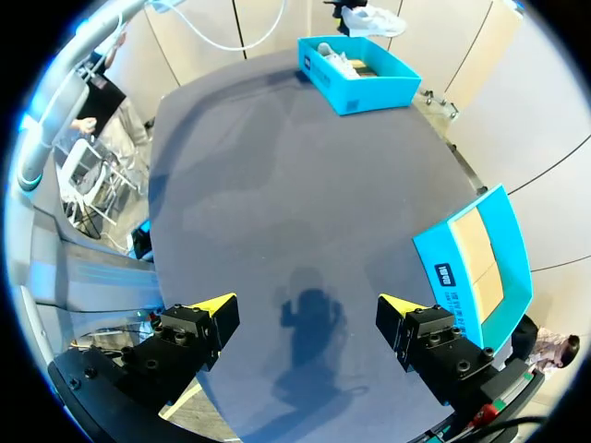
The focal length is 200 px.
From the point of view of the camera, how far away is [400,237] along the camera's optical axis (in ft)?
1.40

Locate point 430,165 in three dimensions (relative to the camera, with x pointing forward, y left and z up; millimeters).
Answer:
(483, -368, 185)

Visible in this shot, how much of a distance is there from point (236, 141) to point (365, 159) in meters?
0.36

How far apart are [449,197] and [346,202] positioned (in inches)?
12.74

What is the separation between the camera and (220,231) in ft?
1.40

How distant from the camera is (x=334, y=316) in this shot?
0.38 meters

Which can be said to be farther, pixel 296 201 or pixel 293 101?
pixel 293 101

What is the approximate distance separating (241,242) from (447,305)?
501mm

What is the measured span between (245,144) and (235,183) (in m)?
0.12

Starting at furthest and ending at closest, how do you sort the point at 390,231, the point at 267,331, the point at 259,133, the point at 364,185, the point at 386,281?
the point at 259,133, the point at 364,185, the point at 390,231, the point at 386,281, the point at 267,331

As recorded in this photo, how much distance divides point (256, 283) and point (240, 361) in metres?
0.20

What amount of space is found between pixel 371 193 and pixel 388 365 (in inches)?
16.82

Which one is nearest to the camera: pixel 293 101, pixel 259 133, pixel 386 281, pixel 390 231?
pixel 386 281

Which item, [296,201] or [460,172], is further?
[460,172]

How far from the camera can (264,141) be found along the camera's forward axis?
491 mm

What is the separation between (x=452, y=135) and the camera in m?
1.29

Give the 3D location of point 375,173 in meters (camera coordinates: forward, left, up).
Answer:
(0.469, -0.172, 0.139)

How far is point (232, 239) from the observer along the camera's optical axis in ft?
1.38

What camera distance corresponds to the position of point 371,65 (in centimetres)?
58.5

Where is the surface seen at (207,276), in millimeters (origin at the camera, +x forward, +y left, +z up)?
(398, 235, -115)

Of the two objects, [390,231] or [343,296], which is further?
[390,231]

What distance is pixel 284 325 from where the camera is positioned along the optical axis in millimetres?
375

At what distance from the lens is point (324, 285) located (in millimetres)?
399
